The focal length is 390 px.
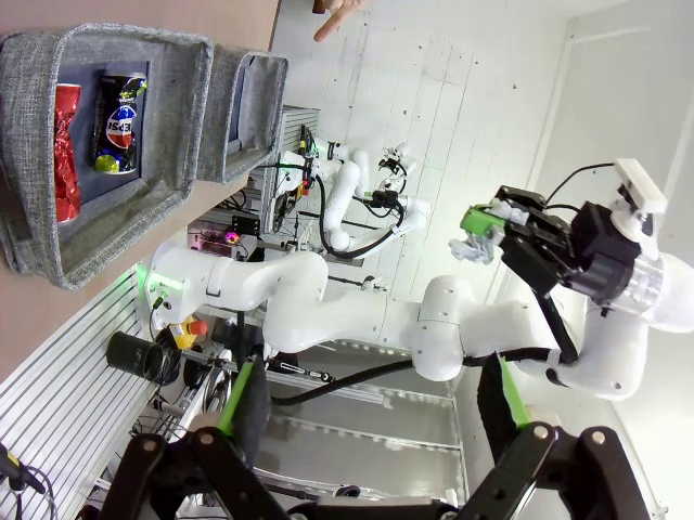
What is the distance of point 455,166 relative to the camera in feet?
11.181

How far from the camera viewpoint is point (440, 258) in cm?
382.9

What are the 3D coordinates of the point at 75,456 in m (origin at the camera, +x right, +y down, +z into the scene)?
(-0.545, 0.376, 0.570)

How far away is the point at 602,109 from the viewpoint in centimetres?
223.0

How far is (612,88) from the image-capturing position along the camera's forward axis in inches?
82.41

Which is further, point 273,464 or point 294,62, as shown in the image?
point 294,62

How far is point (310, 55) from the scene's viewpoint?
313.2 cm

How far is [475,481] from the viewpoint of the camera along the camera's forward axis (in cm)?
287.2

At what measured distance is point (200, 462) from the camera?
0.089m

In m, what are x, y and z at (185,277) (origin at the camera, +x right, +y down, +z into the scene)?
(-0.365, 0.027, 0.814)

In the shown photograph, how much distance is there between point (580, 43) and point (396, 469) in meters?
3.938

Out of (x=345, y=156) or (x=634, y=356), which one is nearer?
(x=634, y=356)

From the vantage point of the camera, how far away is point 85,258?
315mm

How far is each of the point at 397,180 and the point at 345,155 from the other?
398 millimetres

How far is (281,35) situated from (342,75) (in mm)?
669

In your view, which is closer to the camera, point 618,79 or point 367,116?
point 618,79

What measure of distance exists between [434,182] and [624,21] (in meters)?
2.210
